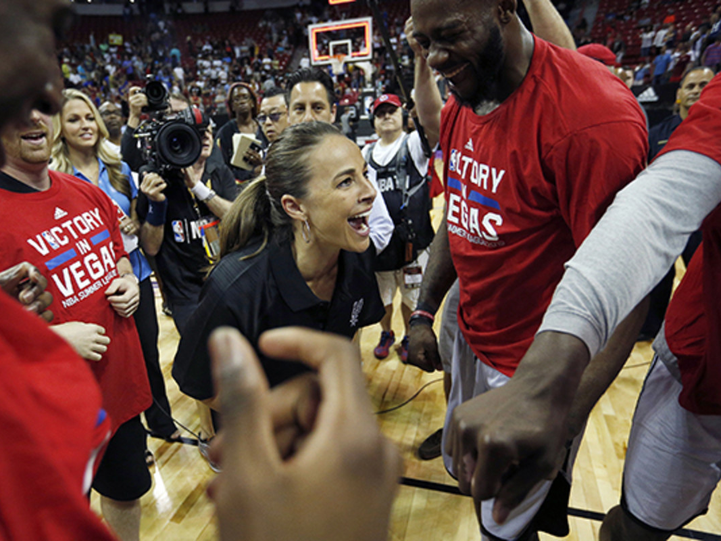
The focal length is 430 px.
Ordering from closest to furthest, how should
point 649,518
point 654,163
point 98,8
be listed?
point 654,163
point 649,518
point 98,8

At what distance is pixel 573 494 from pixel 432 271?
4.50ft

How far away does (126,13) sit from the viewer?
21.4 meters

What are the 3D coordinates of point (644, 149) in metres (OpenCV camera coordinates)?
(0.72, -0.30, 1.07)

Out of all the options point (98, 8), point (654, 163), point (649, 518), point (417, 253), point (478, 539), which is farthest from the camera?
point (98, 8)

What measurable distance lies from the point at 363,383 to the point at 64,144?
2716mm

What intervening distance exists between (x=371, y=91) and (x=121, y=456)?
40.5ft

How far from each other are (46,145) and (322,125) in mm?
977

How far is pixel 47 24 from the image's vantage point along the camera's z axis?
48cm

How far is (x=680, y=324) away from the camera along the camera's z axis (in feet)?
4.10

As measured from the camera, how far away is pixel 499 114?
4.28 ft

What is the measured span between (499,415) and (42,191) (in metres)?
1.68

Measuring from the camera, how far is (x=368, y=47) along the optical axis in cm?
901

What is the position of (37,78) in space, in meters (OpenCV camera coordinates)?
(-0.35, -0.21, 0.47)

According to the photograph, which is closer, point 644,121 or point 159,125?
point 644,121

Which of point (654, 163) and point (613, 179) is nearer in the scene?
point (654, 163)

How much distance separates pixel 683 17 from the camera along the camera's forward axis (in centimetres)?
1376

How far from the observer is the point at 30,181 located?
152 centimetres

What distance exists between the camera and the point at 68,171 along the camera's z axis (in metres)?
2.30

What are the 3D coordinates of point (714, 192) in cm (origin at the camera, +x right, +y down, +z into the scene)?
(65, -14, 77)

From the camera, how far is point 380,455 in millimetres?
335

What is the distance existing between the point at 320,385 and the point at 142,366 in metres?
1.67
